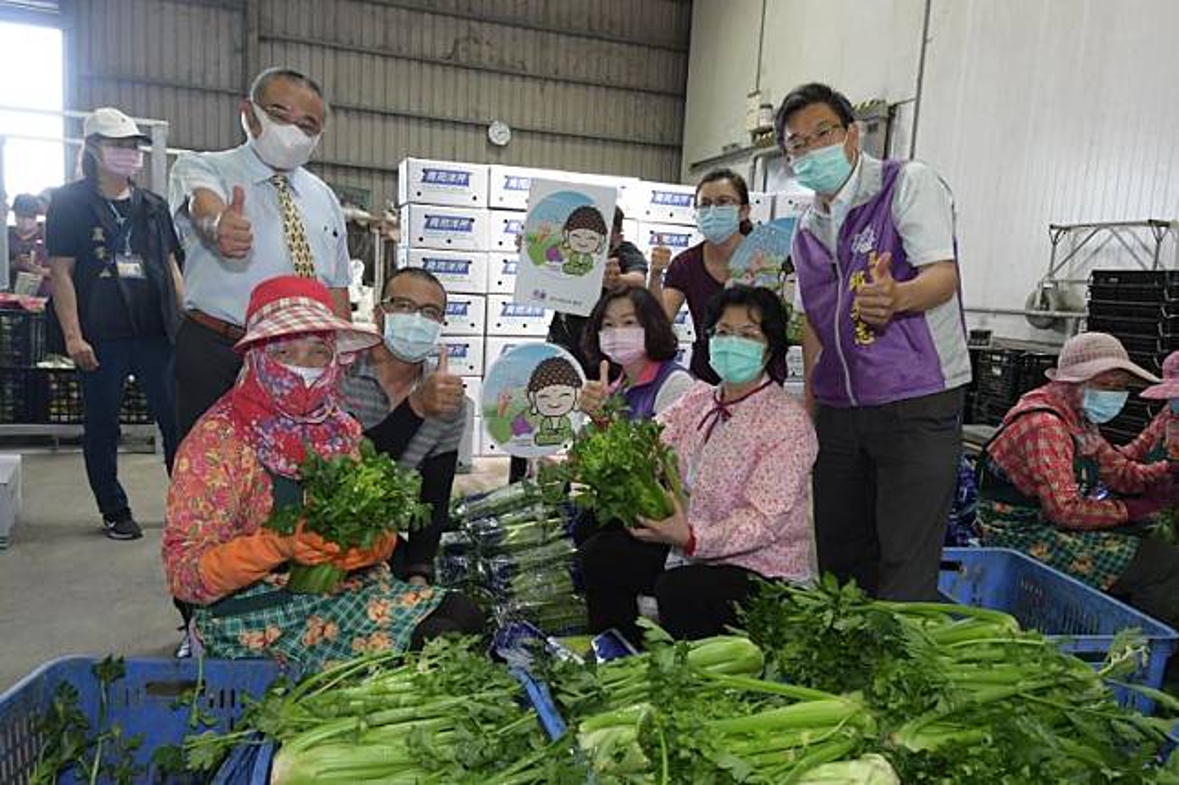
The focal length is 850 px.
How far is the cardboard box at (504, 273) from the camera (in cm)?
695.3
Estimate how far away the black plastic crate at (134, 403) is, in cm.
697.3
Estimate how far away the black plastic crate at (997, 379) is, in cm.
601.2
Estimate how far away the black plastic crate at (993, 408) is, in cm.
620.3
